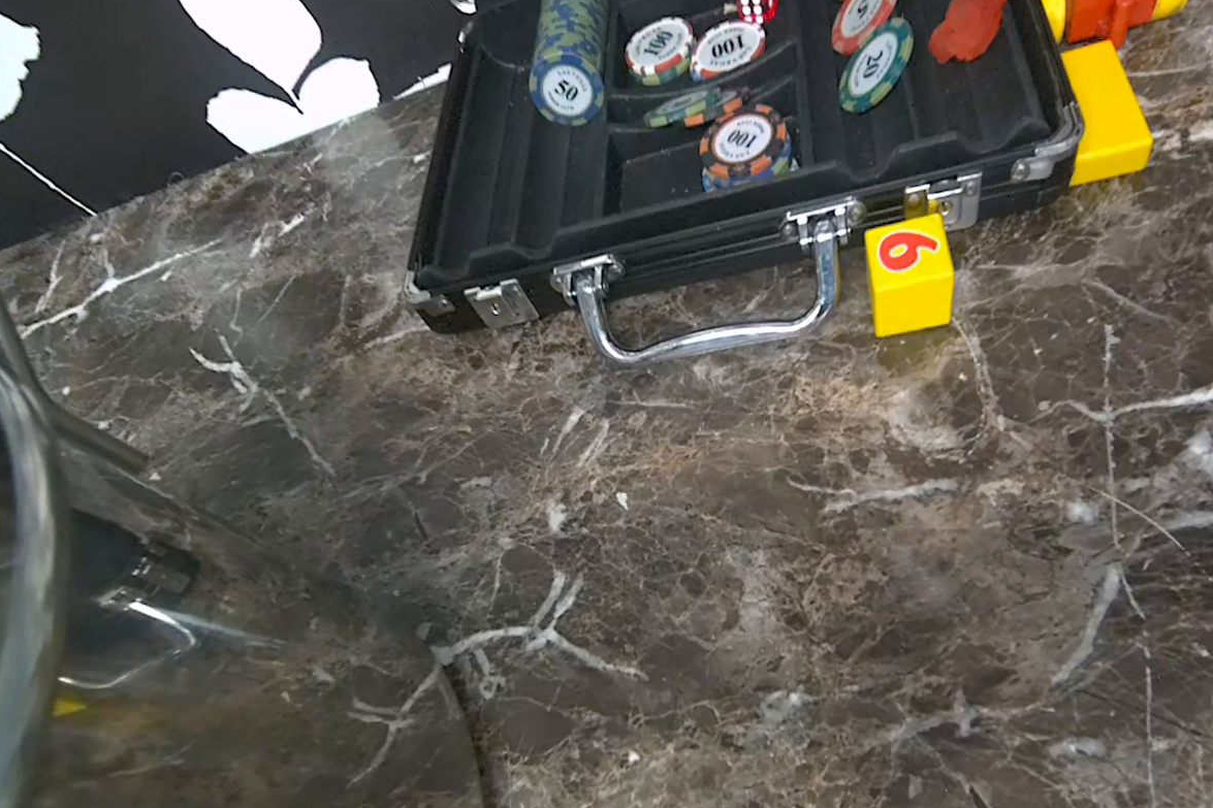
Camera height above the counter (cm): 24.1
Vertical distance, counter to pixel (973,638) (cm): 0.0
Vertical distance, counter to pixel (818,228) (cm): 3.4
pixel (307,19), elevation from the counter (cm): 3.9
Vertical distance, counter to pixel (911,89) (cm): 2.1
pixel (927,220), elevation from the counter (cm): 3.6
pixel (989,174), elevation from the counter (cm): 3.3
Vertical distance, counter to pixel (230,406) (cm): 0.0
